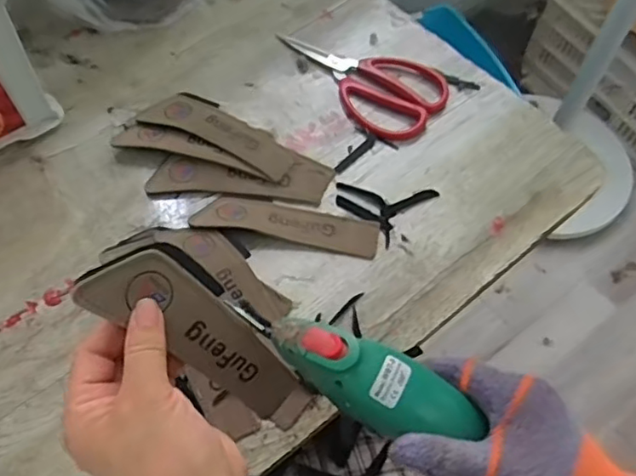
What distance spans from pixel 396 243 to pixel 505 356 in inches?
24.42

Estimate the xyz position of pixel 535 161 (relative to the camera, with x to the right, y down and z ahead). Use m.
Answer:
(0.203, -0.072, 0.567)

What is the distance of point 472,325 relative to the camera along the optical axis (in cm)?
107.9

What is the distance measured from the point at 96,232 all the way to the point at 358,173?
0.239 m

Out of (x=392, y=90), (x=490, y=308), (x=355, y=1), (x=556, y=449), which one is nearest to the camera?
(x=556, y=449)

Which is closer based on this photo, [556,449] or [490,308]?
[556,449]

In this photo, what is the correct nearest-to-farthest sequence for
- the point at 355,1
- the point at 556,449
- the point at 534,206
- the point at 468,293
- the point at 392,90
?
1. the point at 556,449
2. the point at 468,293
3. the point at 534,206
4. the point at 392,90
5. the point at 355,1

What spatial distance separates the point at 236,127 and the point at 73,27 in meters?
0.250

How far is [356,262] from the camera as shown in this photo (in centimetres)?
50.5

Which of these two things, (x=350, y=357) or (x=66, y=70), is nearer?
(x=350, y=357)

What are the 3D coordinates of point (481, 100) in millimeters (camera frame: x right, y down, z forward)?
(162, -137, 602)

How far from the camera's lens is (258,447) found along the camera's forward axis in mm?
422

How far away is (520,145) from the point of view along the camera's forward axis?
577 mm

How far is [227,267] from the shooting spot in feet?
1.555

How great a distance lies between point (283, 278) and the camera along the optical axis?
49.8 cm

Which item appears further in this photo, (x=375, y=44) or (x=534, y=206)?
(x=375, y=44)

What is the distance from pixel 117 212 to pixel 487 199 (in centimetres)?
33.2

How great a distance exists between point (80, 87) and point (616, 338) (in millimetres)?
916

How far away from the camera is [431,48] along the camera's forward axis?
0.640m

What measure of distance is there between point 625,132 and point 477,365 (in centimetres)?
106.7

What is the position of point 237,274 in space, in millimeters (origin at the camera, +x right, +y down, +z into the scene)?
(-64, 29, 473)

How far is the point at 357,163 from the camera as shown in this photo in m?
0.562

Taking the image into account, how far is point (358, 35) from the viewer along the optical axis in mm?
654
